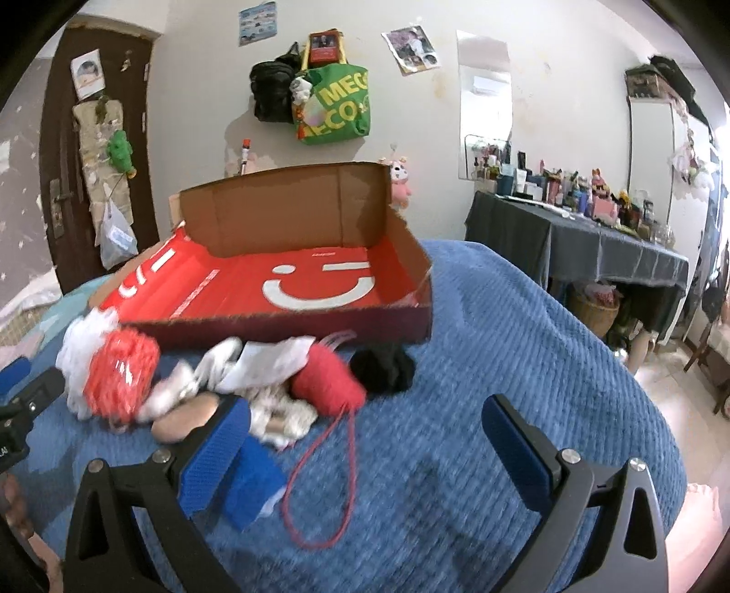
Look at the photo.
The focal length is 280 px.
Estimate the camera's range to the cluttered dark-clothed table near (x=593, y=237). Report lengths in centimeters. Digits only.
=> 68.7
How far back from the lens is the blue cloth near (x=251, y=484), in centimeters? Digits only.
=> 11.4
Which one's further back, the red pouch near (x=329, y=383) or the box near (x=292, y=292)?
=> box
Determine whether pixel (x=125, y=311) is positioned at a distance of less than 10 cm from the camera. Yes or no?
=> no
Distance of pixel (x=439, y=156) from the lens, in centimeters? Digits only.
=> 117.2
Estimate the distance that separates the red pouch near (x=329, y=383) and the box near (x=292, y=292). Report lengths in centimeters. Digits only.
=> 17.6
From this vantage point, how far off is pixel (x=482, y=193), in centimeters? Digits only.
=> 116.6
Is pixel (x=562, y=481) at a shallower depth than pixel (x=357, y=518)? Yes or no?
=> yes
